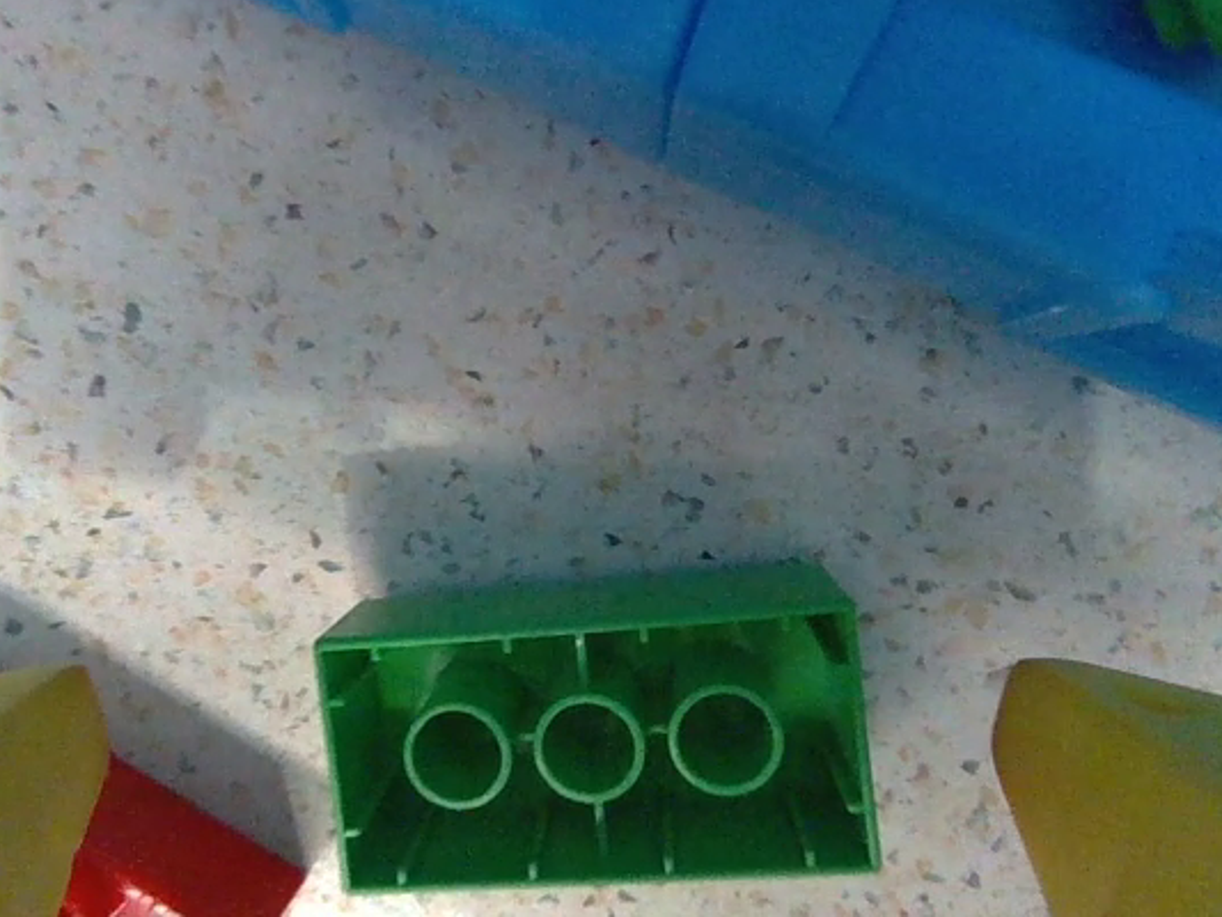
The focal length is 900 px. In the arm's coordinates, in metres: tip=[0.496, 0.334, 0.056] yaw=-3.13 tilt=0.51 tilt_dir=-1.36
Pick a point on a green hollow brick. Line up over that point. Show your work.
Green hollow brick: pixel (624, 727)
Where the gripper would land: (558, 668)
Error right in the image ≈ 0.008 m
Error up in the image ≈ -0.009 m
Image right, in the arm's axes = (cos(yaw), sin(yaw)) = (cos(-3.13), sin(-3.13)) = (-1.000, -0.012)
Image up, in the arm's axes = (-sin(yaw), cos(yaw)) = (0.012, -1.000)
Move = error right × image right + error up × image up = 0.008 × (-1.000, -0.012) + (-0.009) × (0.012, -1.000) = (-0.008, 0.009) m
Goal = tip + move = (0.496, 0.334) + (-0.008, 0.009) = (0.488, 0.343) m
Length of the move = √((-0.008)² + 0.009²) = 0.012 m
Lined up before moving (within 0.02 m)? 0.012 < 0.02, so yes
